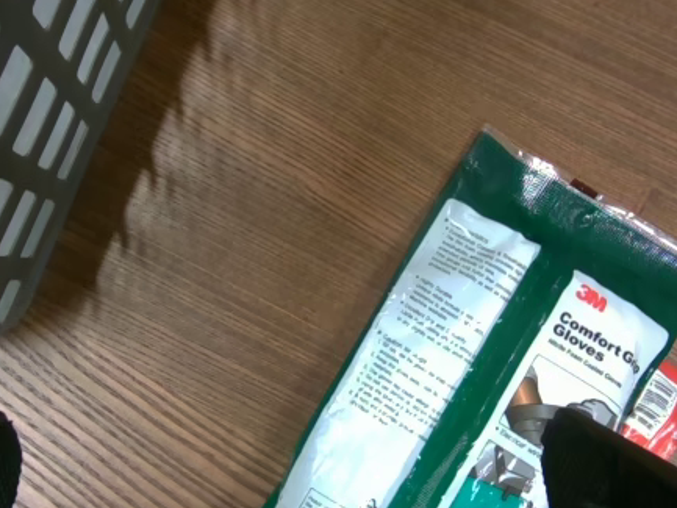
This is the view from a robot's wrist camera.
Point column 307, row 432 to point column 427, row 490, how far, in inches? 2.4 inches
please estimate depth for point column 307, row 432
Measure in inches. 9.7 inches
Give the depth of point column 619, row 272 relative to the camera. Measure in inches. 10.8 inches
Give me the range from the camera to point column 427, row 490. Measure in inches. 9.5 inches
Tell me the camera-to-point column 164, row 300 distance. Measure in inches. 10.0 inches
